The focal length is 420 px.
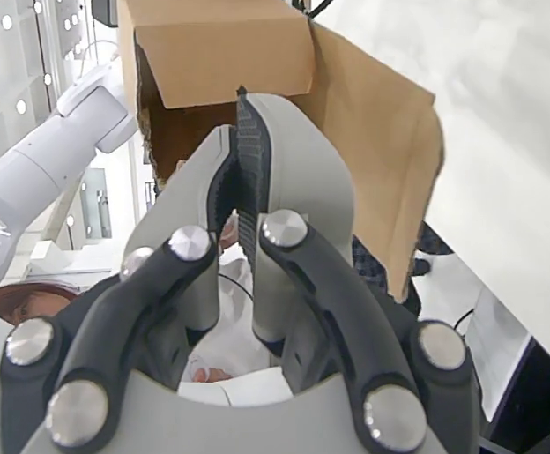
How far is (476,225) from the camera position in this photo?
354 millimetres

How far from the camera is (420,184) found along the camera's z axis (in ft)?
0.437

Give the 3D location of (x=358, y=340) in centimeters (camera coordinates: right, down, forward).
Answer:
(1.3, 1.8, 7.3)

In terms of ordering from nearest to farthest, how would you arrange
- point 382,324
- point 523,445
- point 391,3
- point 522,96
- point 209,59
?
1. point 382,324
2. point 209,59
3. point 522,96
4. point 391,3
5. point 523,445

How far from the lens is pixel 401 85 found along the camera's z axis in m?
0.133

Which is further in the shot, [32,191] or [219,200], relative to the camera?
[32,191]

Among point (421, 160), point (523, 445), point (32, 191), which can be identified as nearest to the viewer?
point (421, 160)

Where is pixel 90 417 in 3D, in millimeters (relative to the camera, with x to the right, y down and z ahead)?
(-25, 25, 61)

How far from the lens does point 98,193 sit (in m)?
5.783

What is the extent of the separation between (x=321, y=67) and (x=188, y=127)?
0.087 m

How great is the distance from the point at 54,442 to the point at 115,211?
20.505 ft

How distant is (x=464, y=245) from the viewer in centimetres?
37.6

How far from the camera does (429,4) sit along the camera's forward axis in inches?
13.74

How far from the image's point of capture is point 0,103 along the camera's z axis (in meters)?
5.657

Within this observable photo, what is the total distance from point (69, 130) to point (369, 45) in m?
0.416

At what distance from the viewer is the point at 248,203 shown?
0.385ft

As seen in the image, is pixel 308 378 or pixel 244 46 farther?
pixel 244 46

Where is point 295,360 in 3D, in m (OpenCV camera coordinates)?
(0.004, 0.026, 0.093)

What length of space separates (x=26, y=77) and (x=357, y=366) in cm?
757.1

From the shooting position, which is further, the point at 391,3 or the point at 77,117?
the point at 77,117

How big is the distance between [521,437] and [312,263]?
79.5 cm

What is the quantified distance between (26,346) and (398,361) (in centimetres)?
6.1

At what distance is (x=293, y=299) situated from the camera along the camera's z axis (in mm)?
89
